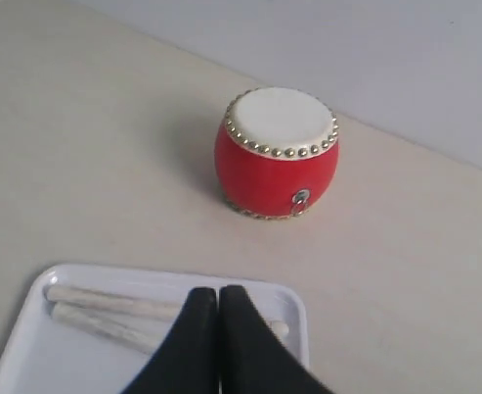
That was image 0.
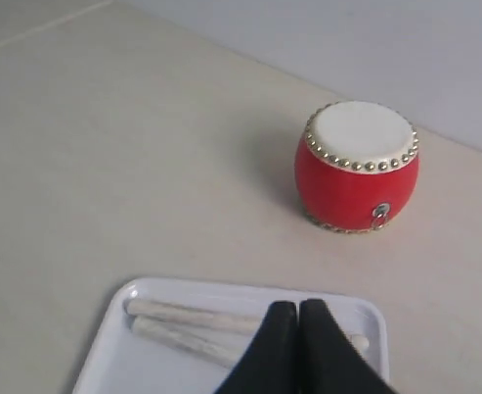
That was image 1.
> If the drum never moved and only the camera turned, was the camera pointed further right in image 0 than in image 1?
Yes.
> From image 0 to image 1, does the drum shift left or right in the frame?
Right.
